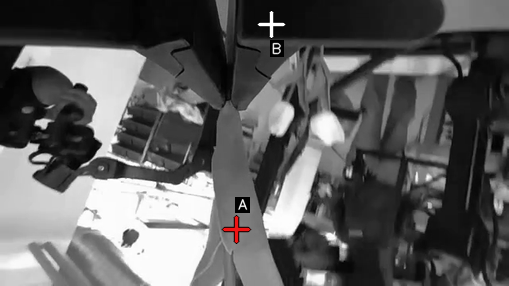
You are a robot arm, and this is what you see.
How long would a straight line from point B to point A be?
0.08 m.
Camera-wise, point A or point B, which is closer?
Point B.
